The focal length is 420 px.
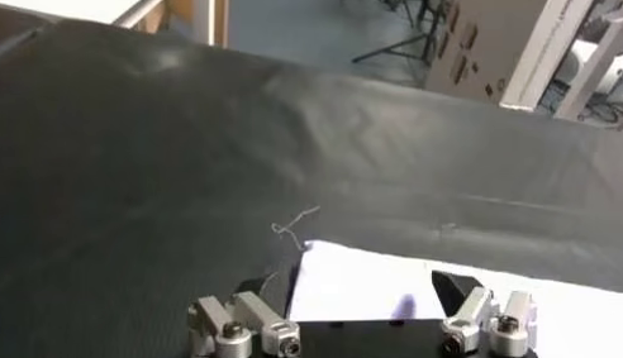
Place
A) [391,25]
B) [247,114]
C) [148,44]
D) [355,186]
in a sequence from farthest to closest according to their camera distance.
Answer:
[391,25]
[148,44]
[247,114]
[355,186]

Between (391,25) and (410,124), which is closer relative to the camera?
(410,124)

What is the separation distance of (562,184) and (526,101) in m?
0.928

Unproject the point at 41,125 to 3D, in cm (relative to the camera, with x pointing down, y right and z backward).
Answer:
(-3.5, -18.0, -29.0)

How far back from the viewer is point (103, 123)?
302mm

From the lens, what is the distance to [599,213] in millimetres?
311

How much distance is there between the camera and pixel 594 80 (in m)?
1.270

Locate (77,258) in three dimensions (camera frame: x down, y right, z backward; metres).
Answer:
(0.041, -0.119, -0.219)

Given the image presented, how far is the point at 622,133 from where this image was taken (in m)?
0.415

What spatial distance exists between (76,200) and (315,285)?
0.146 m

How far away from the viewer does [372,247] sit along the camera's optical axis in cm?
25.2

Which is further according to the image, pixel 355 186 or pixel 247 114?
pixel 247 114

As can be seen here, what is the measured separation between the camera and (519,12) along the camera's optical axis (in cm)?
109.8

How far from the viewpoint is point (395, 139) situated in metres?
0.341

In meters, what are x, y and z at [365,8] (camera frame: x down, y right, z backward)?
(-1.215, 0.387, -2.948)

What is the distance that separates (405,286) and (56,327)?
0.566ft

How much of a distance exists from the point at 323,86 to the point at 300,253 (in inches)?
7.66

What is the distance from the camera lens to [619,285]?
0.846ft

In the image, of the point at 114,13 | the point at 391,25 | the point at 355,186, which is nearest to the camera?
the point at 355,186

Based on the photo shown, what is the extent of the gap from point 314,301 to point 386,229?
0.066m

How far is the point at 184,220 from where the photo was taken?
0.812 ft

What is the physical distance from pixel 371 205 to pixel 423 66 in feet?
7.284

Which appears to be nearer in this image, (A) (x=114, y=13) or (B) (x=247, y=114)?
(B) (x=247, y=114)
